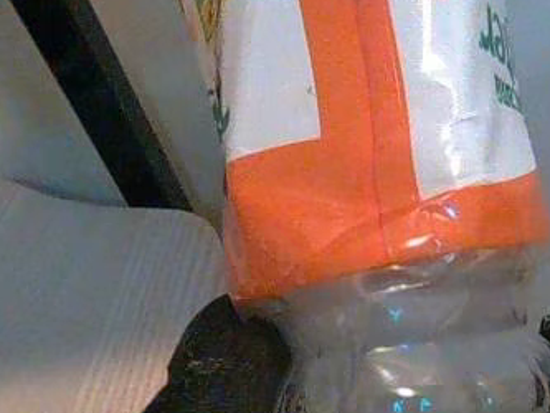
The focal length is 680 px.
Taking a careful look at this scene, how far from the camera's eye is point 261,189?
8.2 cm

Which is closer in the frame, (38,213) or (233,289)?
(233,289)

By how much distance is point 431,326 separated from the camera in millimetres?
75

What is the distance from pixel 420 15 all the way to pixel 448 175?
2.0cm

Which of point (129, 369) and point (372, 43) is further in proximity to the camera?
point (129, 369)

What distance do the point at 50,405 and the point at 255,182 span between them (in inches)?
6.98

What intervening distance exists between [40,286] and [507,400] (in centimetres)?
24.1

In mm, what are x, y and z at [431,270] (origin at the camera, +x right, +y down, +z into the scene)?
(18, 7, 74)

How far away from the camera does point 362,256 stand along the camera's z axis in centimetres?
7.5

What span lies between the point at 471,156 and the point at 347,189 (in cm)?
1.5

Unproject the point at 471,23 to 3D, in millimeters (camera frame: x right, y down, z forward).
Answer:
(24, -22, 83)

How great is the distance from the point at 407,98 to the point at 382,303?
0.079 ft

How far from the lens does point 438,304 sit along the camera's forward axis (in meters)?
0.075

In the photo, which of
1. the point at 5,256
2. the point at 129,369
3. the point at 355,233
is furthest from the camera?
the point at 5,256

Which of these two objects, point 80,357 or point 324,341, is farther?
point 80,357

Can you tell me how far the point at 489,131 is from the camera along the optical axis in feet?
0.259

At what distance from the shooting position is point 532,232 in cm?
7.7

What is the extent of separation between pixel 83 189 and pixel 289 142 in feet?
1.023

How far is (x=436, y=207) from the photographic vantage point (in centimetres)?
7.5

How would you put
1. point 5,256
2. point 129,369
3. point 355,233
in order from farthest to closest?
1. point 5,256
2. point 129,369
3. point 355,233

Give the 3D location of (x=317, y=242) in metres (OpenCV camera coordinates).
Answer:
(0.005, 0.004, 0.077)

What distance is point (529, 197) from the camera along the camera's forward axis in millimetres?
78

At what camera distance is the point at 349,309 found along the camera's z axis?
7.6 centimetres
